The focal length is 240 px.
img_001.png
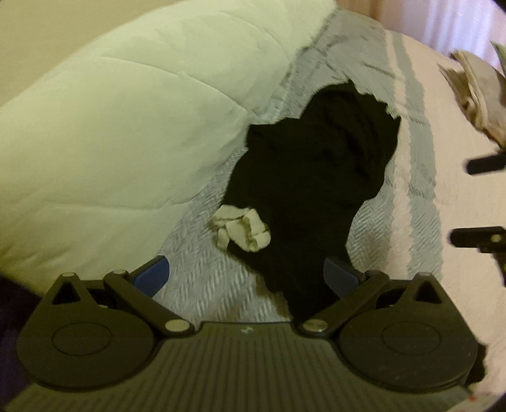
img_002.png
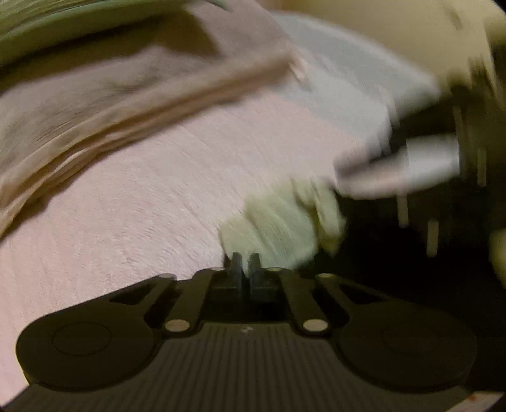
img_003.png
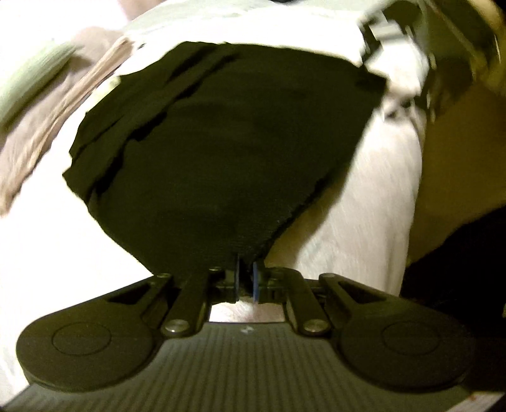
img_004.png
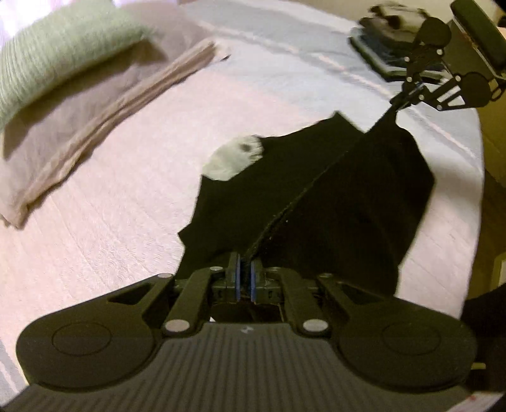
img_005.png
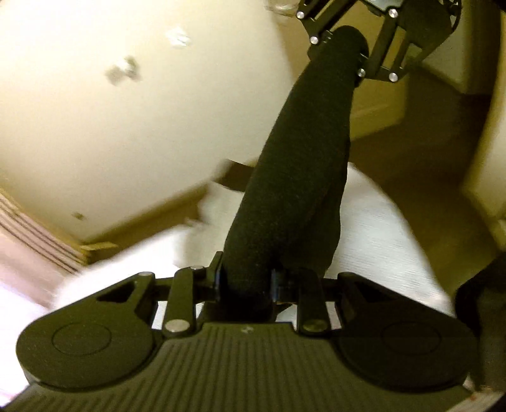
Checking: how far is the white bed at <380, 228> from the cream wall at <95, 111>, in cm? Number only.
156.6
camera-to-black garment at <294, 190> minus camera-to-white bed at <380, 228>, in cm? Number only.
-46.2
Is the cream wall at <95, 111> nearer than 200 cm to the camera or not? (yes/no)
yes
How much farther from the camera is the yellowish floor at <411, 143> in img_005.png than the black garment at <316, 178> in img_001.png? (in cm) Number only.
103.3
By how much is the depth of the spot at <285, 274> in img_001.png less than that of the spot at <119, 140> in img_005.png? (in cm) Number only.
106.8
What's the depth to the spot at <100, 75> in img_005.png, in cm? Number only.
97.1
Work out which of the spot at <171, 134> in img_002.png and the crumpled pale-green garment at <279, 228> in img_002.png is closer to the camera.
crumpled pale-green garment at <279, 228> in img_002.png
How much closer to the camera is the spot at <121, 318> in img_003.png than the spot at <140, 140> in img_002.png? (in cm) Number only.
18.7
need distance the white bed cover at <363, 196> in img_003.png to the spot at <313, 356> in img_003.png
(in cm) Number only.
19.1
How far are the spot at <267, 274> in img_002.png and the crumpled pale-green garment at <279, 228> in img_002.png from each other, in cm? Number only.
6.9
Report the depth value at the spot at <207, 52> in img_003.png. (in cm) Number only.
38.0
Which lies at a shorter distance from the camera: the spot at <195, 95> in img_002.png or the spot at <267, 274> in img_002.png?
spot at <267, 274> in img_002.png
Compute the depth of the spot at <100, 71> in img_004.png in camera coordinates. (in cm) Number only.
37.4
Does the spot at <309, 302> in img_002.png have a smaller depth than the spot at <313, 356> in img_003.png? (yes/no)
no
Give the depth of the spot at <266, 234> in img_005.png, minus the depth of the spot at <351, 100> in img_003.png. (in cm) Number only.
-16.9
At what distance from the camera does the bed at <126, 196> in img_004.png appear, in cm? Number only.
38.8
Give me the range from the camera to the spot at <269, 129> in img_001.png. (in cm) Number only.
37.3
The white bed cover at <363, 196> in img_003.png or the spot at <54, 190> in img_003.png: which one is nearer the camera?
white bed cover at <363, 196> in img_003.png
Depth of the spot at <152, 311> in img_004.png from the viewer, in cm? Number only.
7.2
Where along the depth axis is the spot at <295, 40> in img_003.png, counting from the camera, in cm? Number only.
37.8
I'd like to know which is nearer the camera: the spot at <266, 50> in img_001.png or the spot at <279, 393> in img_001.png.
spot at <279, 393> in img_001.png
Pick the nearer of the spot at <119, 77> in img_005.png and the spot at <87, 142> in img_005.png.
spot at <119, 77> in img_005.png
